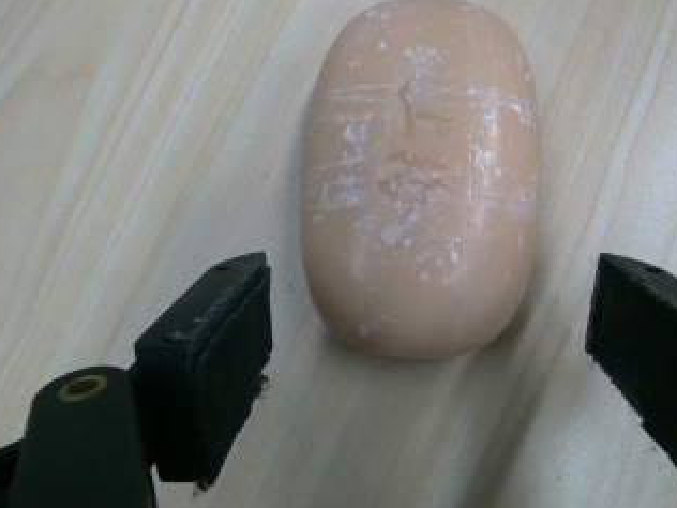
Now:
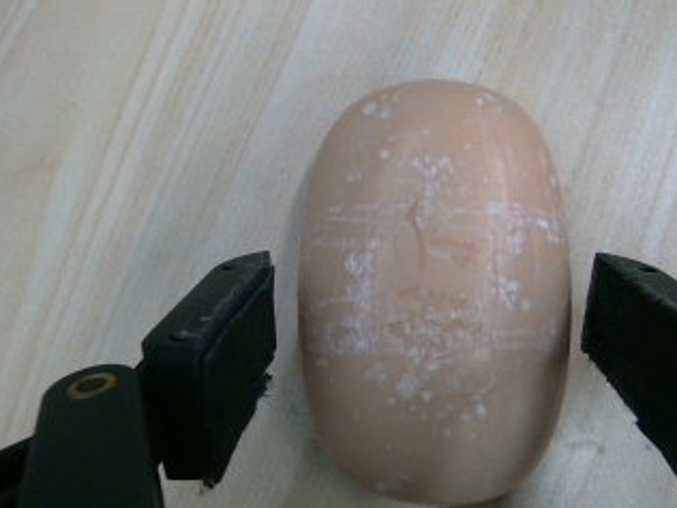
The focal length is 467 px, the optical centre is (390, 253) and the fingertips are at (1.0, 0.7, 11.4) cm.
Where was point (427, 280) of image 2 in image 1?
[413, 146]
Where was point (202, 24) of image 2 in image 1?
out of view
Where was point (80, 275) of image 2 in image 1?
[109, 166]
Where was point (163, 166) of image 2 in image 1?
[190, 76]
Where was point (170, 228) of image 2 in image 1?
[191, 128]
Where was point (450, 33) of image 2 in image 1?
out of view
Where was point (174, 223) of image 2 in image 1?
[195, 125]
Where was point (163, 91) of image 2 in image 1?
[194, 13]
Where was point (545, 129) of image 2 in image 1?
[527, 53]
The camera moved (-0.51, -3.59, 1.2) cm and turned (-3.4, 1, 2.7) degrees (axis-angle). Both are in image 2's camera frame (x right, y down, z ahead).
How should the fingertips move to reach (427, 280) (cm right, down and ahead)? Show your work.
In image 1: (413, 146)
Lens distortion: small
With the camera's turn undone = (413, 146) rotated by (3.4, -1, -2.7) degrees = (399, 116)
Shift in y = 116 − 280 = -164 px
Pixels from centre = 116 − 253 = -137 px
Depth = (focal length × move down − pixels from centre × move ahead) ÷ shift = (467 × (-3.59) − (-137) × 1.2) ÷ (-164) = (-1676.53 − (-164.4)) ÷ (-164) = -1512.13 ÷ (-164) = 9.2 cm
Right of the camera = (x − centre x) × depth ÷ focal length = (427 − 390) × 9.2 ÷ 467 = 0.7 cm
Down from the camera = (y − centre y) × depth ÷ focal length = (280 − 253) × 9.2 ÷ 467 = 0.5 cm
Offset = (right, down, depth) − fingertips = (0.7, 0.5, 9.2) − (1.0, 0.7, 11.4) = (-0.3, -0.2, -2.2) cm
Would closing now pinch that exact spot? yes
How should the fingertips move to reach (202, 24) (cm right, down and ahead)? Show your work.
In image 1: out of view, so can't triangulate
Depth ≈ 12.9 cm
Right of the camera = (x − centre x) × depth ÷ focal length = (202 − 390) × 12.9 ÷ 467 = -5.2 cm
Down from the camera = (y − centre y) × depth ÷ focal length = (24 − 253) × 12.9 ÷ 467 = -6.3 cm
Offset = (right, down, depth) − fingertips = (-5.2, -6.3, 12.9) − (1.0, 0.7, 11.4) = (-6.2, -7.0, 1.5) cm
Would closing now pinch that exact spot? no
